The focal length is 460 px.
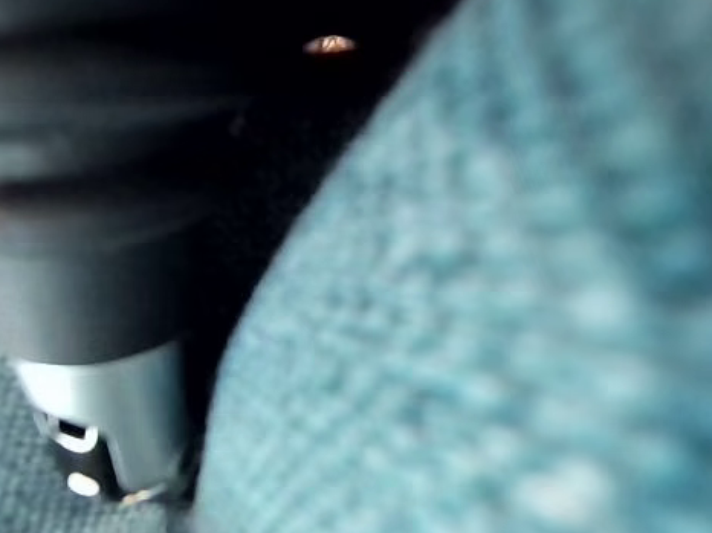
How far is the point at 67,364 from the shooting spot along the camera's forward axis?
0.071 metres

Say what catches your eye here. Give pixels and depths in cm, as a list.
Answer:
- cushion (514, 361): 4.1 cm

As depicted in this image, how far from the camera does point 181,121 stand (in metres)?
0.063

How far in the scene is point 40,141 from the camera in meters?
0.057

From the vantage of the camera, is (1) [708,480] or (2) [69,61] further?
(2) [69,61]

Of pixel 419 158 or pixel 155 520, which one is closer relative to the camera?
pixel 419 158

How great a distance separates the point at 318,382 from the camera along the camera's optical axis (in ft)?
0.218

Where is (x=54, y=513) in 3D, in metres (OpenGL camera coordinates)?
(-0.059, -0.048, -0.081)

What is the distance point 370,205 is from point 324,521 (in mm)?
46

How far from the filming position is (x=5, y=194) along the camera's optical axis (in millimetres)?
60

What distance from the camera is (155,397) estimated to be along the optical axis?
7.7cm

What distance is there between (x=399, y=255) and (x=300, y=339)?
2.3 cm

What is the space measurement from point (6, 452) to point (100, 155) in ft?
0.231

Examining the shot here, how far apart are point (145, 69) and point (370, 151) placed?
0.106 feet

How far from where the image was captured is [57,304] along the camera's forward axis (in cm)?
6.7

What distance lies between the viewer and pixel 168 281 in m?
0.073

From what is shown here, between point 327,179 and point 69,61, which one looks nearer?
point 69,61

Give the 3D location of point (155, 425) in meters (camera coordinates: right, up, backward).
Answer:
(-0.037, -0.029, -0.080)
